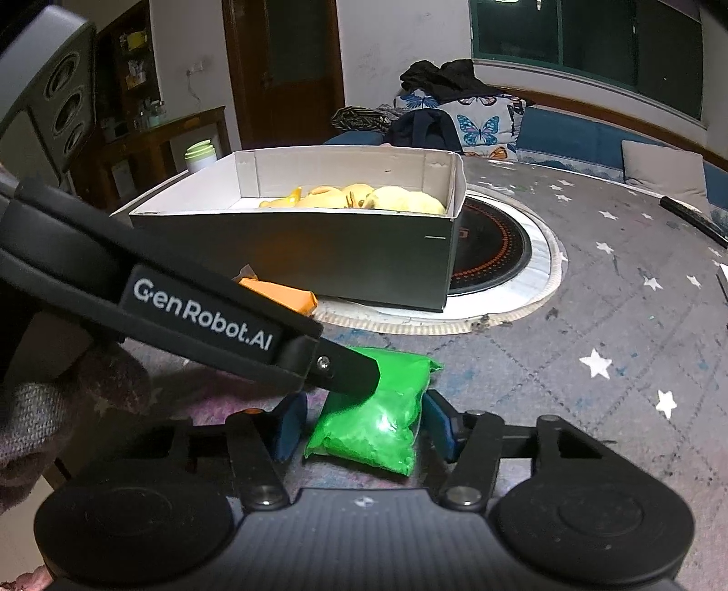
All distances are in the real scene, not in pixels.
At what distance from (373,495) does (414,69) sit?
6.619 ft

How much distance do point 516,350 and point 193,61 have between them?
294.3cm

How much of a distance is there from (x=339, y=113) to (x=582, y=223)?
148.3 centimetres

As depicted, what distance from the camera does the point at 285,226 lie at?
21.6cm

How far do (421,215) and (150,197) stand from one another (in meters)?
0.63

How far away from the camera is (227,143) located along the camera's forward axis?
2.23 metres

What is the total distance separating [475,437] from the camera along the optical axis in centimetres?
8.2

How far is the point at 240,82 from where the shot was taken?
188.1 cm

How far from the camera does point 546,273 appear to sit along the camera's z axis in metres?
0.26

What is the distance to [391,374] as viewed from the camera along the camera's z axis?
156 mm

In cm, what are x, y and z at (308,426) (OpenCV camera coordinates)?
(-2.9, 5.8, 16.6)

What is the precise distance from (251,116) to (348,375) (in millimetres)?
2614

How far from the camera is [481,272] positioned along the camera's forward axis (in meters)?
0.27

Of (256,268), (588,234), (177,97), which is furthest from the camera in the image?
(177,97)

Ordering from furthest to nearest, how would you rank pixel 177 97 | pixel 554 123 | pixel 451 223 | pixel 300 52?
pixel 177 97 → pixel 300 52 → pixel 554 123 → pixel 451 223

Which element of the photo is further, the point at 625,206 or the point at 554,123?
the point at 554,123

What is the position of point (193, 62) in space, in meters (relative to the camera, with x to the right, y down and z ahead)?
(-1.335, -1.969, 1.825)

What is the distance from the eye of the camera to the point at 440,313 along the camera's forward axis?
233 millimetres

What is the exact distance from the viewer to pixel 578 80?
5.152ft

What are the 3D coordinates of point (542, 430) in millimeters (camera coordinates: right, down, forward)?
(50, 32, 82)

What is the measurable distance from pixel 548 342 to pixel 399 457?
0.13 m

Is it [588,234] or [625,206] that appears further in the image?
[625,206]

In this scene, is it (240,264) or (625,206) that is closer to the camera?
(240,264)
